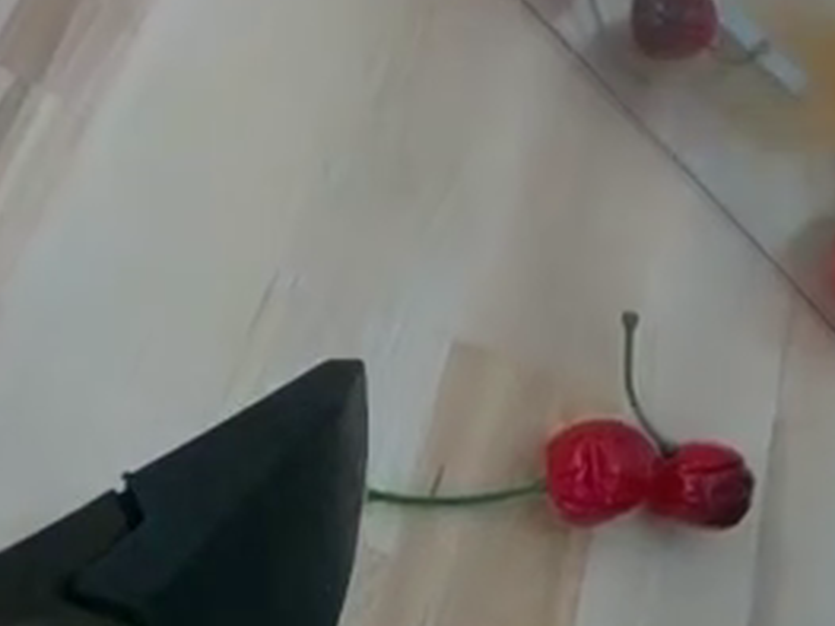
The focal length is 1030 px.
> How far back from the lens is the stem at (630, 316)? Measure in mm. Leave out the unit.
253
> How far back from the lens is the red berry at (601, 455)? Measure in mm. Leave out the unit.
217
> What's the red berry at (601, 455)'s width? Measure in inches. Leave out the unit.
0.9
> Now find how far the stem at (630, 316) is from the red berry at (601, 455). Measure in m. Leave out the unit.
0.045
